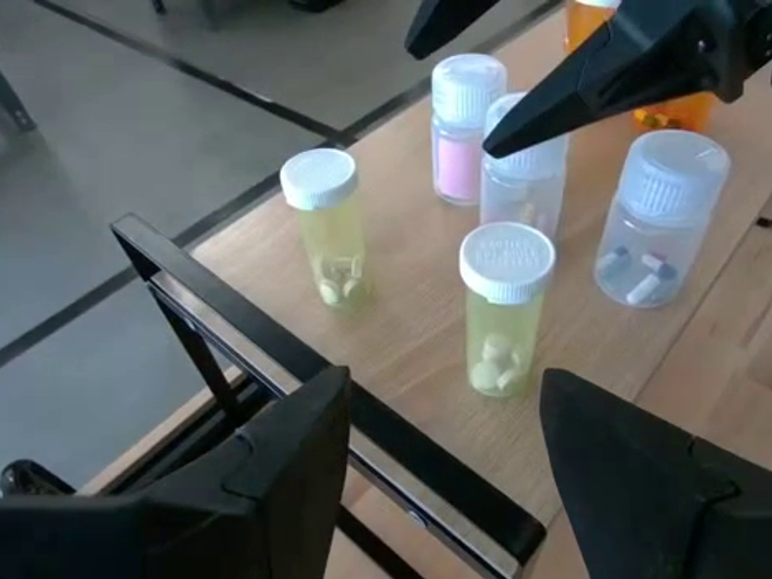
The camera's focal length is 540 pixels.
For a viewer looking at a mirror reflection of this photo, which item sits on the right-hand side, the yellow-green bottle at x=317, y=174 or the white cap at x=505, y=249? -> The yellow-green bottle.
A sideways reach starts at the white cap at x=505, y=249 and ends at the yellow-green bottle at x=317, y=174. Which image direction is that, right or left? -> Left.
